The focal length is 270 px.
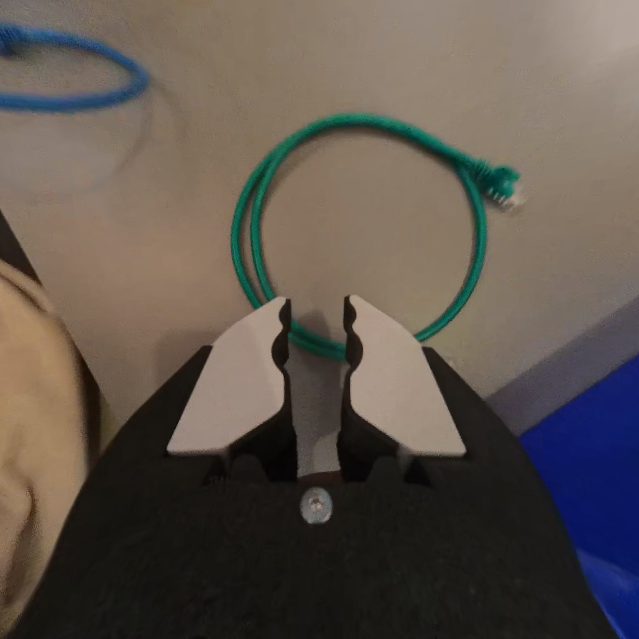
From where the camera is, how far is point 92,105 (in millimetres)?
198

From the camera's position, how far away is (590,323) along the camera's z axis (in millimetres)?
182

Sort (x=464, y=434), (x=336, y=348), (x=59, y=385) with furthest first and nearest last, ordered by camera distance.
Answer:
1. (x=59, y=385)
2. (x=336, y=348)
3. (x=464, y=434)

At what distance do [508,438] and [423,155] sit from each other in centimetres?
19.6

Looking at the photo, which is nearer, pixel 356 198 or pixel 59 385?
pixel 356 198

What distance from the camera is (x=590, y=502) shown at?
0.354 ft

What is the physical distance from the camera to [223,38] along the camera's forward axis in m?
0.200

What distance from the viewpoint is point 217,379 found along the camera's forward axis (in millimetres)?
80

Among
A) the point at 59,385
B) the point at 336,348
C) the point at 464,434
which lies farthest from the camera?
the point at 59,385

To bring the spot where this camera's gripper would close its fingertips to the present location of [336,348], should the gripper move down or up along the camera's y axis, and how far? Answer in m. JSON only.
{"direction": "down", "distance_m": 0.029}

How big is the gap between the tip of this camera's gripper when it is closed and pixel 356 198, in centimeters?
9.4

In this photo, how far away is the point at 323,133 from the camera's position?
194 millimetres

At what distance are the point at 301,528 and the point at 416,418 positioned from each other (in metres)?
0.038

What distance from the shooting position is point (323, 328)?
185 millimetres

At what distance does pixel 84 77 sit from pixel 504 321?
0.352 meters

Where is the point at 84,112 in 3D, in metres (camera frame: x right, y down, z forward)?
(-0.174, -0.153, 0.198)

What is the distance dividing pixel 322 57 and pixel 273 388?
0.245 m

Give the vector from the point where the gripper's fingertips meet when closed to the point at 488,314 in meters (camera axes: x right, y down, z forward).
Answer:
(0.117, 0.006, 0.040)

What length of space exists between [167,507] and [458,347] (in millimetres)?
181

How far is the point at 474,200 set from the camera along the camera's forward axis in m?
0.184

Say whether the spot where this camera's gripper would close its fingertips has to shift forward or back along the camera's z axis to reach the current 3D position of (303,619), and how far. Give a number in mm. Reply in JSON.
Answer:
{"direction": "back", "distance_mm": 106}

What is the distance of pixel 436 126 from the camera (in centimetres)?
19.3

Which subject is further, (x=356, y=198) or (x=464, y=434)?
(x=356, y=198)

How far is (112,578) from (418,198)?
22.0 cm

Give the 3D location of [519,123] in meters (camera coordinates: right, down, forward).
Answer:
(0.143, -0.140, 0.192)

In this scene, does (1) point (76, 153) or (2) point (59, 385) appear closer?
(1) point (76, 153)

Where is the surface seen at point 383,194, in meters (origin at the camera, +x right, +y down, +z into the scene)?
(0.046, -0.089, 0.191)
